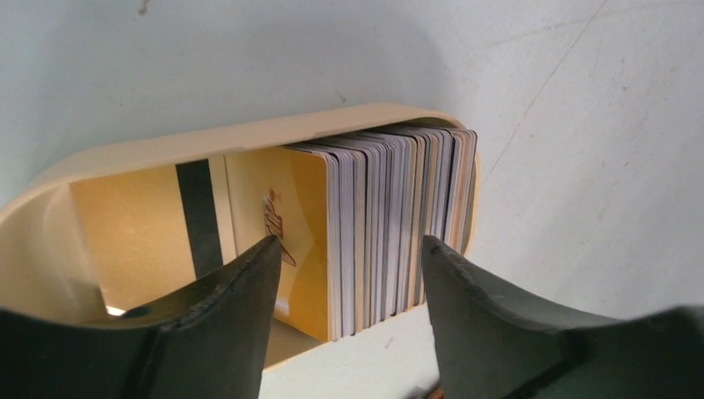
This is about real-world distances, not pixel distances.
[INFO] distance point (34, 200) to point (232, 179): 68 millimeters
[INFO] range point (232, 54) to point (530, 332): 144 millimeters
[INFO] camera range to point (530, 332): 57 millimeters
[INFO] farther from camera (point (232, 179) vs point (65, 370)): Point (232, 179)
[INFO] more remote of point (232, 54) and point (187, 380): Point (232, 54)
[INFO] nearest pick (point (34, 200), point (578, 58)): Point (34, 200)
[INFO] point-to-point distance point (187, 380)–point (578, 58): 286 millimeters
